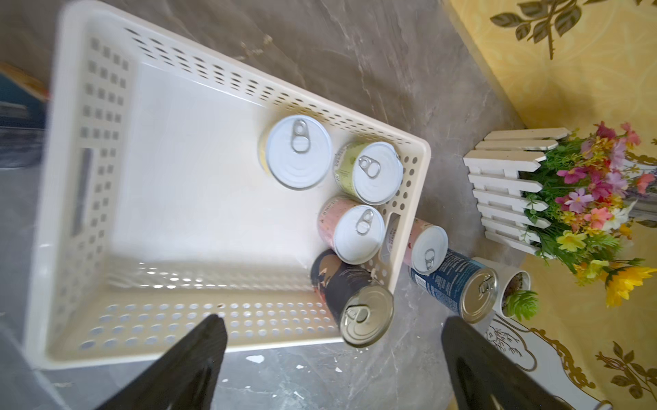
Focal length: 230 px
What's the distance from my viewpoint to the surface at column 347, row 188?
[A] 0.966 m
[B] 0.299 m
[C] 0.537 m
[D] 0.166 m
B
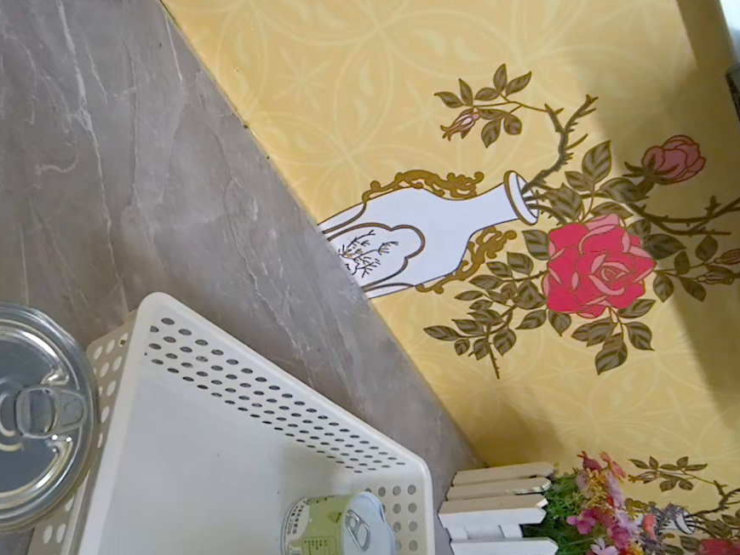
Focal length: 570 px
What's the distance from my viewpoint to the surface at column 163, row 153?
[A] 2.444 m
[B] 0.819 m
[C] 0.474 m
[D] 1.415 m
C
